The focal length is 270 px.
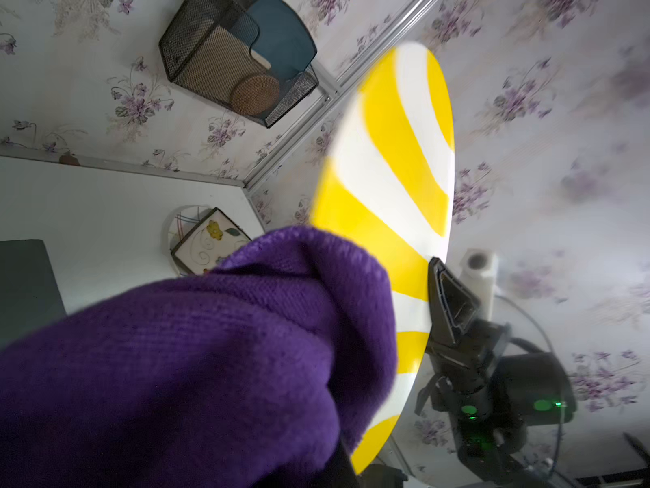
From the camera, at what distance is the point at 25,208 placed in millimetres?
363

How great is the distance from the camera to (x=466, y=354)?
0.912 ft

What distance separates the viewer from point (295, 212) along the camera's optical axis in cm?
90.4

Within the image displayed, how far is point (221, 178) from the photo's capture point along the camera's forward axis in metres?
0.83

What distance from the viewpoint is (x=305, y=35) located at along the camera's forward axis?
48.1 cm

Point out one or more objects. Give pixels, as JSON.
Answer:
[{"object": "cloth", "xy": [168, 359]}]

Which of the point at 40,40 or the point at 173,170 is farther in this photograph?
the point at 173,170

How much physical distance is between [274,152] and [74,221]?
59.0 cm

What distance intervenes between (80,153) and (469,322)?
0.70m

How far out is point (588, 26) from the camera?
60.7cm

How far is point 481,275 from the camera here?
348 mm

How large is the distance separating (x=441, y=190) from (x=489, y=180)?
0.54 metres

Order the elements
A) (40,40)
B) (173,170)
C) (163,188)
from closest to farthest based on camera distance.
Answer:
(40,40) → (163,188) → (173,170)

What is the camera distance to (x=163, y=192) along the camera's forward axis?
59.2 cm

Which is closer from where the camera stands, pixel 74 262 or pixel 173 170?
pixel 74 262

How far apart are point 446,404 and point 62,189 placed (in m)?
0.65

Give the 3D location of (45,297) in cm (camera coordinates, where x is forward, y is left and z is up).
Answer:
(30.3, 34.2, -6.2)

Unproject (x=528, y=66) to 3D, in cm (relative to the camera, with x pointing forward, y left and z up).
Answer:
(64.9, -44.9, 37.0)
